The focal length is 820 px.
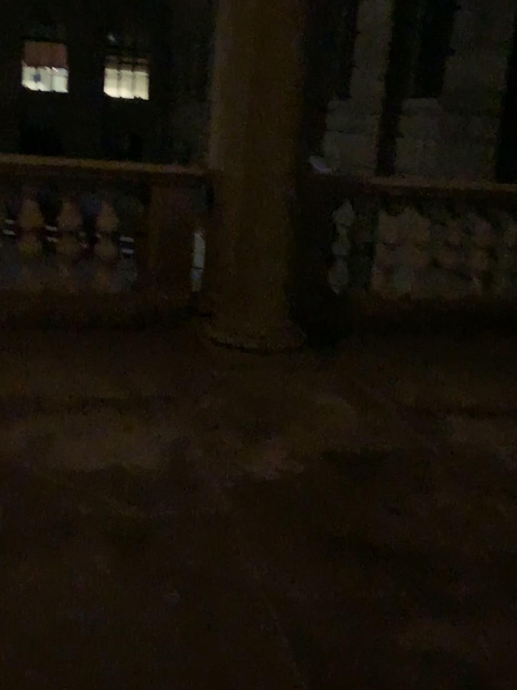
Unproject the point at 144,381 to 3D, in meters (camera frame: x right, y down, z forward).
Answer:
(-0.56, 0.18, 4.01)

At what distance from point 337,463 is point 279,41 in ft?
6.90

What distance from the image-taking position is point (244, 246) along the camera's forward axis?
439cm

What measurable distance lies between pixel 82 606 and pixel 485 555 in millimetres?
1283

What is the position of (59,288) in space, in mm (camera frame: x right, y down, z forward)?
(-1177, -331, 4817)

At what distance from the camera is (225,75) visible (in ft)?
15.3

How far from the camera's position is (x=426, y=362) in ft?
15.5

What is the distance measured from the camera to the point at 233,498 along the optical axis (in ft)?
9.63

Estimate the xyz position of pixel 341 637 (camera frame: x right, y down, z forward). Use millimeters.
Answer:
(218, 763, 2212)

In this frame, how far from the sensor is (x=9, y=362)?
4.12 meters

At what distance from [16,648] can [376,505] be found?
1.39 meters

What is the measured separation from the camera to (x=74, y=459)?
312 cm

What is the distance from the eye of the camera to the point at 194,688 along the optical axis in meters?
1.97

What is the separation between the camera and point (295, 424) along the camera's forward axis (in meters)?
3.65

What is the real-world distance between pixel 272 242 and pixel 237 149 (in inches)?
22.8

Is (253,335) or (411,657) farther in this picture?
(253,335)

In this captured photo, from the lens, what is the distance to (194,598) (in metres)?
2.32

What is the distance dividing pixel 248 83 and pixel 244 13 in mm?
374

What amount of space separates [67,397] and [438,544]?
1804 millimetres
